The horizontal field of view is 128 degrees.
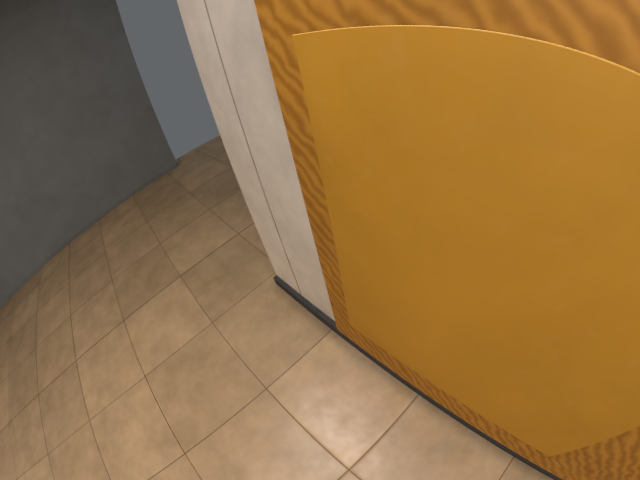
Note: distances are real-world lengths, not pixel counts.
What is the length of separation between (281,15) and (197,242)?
4.964 feet

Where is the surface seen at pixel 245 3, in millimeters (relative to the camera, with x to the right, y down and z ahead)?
(-135, -428, 382)

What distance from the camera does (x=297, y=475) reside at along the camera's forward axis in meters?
0.692

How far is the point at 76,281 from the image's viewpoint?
1593mm

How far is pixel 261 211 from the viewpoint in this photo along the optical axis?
0.931m

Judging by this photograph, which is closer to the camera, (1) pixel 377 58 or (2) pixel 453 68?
(2) pixel 453 68

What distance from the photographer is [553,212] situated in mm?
229

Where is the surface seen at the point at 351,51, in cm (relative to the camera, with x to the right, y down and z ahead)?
(3.9, -23.3, 30.0)

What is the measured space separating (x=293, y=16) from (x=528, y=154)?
0.351 m

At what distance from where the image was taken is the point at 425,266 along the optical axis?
0.447m

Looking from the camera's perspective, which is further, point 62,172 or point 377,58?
point 62,172

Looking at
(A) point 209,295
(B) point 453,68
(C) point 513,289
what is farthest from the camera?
(A) point 209,295

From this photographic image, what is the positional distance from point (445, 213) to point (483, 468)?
852 mm

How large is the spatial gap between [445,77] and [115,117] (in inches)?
109.16

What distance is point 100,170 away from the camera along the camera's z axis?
6.730ft

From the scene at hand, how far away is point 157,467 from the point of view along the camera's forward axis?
2.336 feet

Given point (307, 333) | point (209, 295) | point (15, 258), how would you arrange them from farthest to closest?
1. point (15, 258)
2. point (209, 295)
3. point (307, 333)

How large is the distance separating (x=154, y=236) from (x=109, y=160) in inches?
43.38

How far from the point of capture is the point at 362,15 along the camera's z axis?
25.6 cm

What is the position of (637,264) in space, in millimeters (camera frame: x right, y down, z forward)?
(328, 25, 162)

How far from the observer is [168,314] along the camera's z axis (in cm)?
126.0

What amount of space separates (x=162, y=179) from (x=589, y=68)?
2.974 metres
